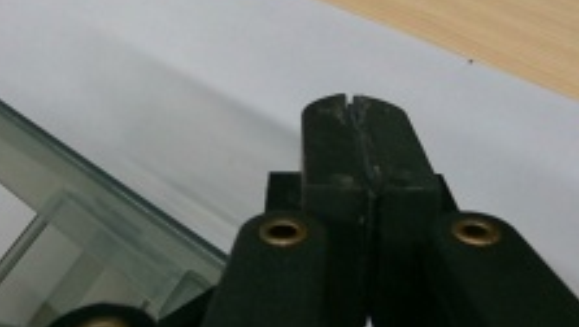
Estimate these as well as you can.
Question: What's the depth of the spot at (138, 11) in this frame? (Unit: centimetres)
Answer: 35.4 centimetres

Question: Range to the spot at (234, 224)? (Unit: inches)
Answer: 10.9 inches

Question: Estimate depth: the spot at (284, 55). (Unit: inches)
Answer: 12.4 inches

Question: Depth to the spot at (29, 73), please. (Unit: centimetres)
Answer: 35.2 centimetres

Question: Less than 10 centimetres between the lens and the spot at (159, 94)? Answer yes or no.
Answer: no

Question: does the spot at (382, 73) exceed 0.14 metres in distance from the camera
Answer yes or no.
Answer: yes

